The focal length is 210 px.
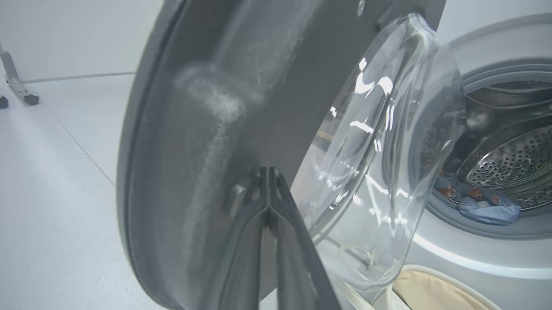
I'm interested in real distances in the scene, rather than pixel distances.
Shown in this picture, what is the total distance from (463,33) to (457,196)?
14.88 inches

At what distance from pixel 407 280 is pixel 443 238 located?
0.422 ft

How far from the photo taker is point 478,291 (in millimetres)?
443

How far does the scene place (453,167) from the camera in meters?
0.704

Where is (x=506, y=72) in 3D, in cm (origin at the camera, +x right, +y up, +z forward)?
(37.3, 12.3, 32.2)

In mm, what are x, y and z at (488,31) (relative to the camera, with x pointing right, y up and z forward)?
(338, 186, 315)

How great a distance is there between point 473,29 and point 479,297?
0.547 meters

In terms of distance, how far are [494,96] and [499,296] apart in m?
0.505

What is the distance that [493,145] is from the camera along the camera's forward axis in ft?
2.020

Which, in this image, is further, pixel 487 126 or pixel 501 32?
pixel 487 126

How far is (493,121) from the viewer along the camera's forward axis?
0.601 metres

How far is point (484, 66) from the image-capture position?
1.103 feet

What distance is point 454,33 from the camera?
1.094 feet

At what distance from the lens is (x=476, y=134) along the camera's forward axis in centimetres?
64.1

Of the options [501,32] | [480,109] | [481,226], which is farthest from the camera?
[480,109]

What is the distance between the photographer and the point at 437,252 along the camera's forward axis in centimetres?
47.9

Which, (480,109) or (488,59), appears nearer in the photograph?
(488,59)
